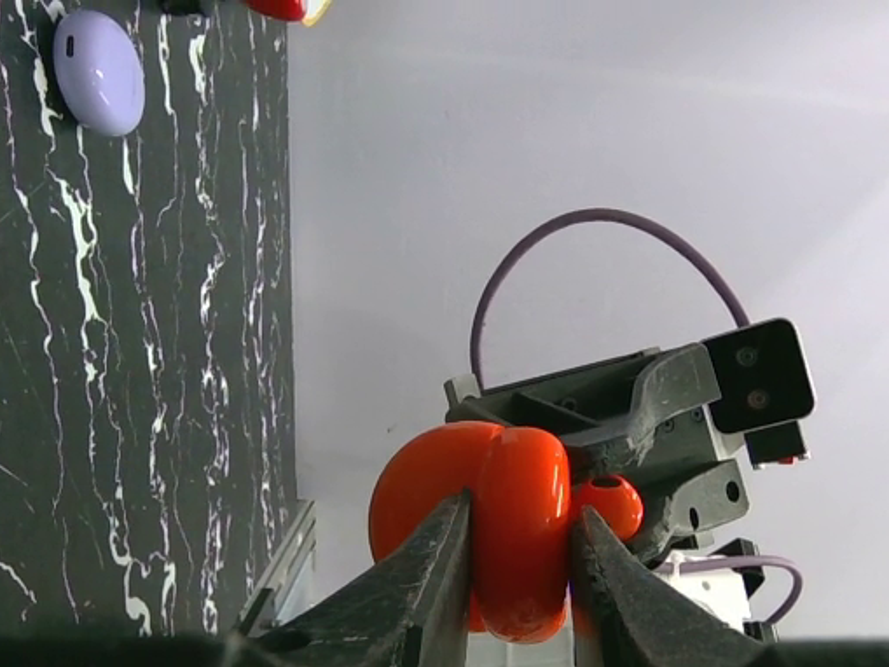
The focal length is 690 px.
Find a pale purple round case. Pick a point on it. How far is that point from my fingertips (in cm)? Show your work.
Where the fingertips would meet: at (518, 511), depth ≈ 14.9 cm
Pale purple round case: at (98, 70), depth ≈ 28.5 cm
Ahead = object depth - fingertip depth = 28.5 - 14.9 = 13.6 cm
Right of the fingertips ≈ -17.9 cm
Down from the fingertips ≈ -16.8 cm
Total distance = √(ahead² + right² + down²) = √(13.6² + (-17.9)² + (-16.8)²) = 28.1 cm
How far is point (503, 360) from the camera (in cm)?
78.7
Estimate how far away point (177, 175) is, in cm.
40.9
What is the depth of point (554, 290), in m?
0.768
